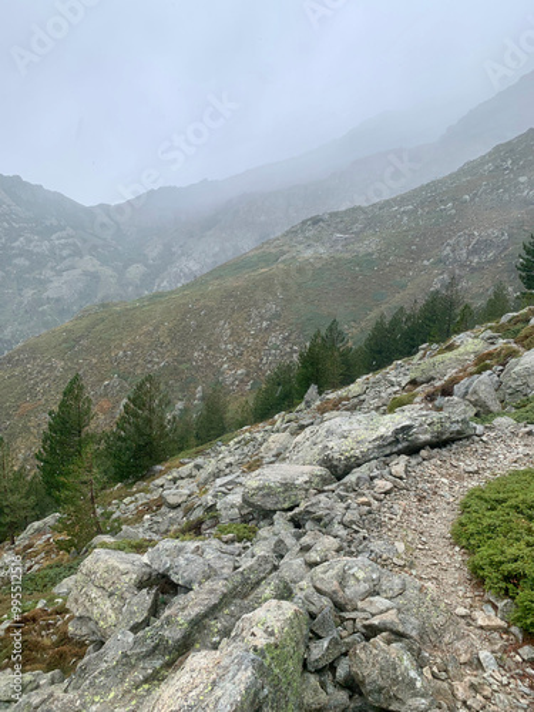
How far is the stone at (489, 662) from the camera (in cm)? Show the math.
Opposite edges: (482, 650), (492, 671)
Actual size ≈ 33.4 cm
Size in the image = sqrt((492 - 482)^2 + (671 - 650)^2) = 23 px
Focal length ≈ 330 px
Depth = focal length * actual size / size in the image = 330 * 33.4 / 23 = 479.2 cm
